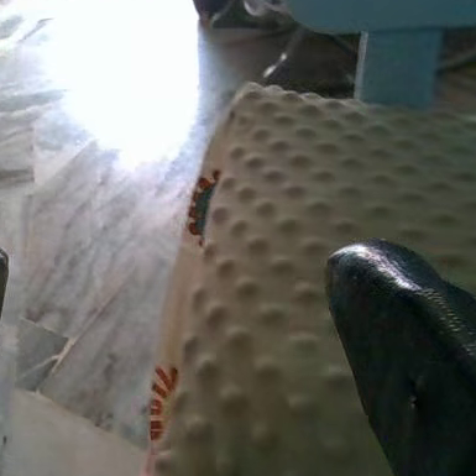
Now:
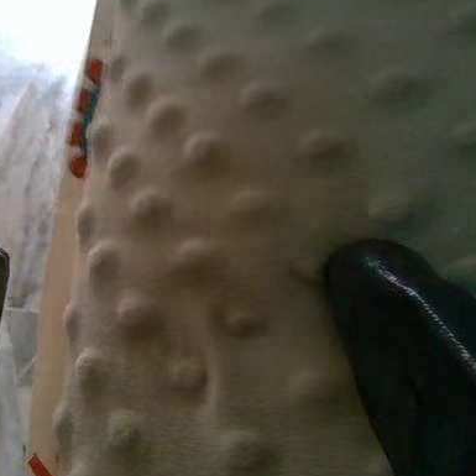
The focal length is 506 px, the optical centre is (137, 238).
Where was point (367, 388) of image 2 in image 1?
on the gripper
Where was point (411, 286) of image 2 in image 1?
on the gripper
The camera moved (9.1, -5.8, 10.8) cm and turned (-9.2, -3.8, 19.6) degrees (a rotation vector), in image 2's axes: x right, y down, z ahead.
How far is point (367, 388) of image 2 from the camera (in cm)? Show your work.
Match in image 1: it moves with the camera, so can't triangulate
Depth ≈ 8.2 cm
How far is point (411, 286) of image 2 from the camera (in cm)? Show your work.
Match in image 1: it moves with the camera, so can't triangulate
Depth ≈ 7.6 cm
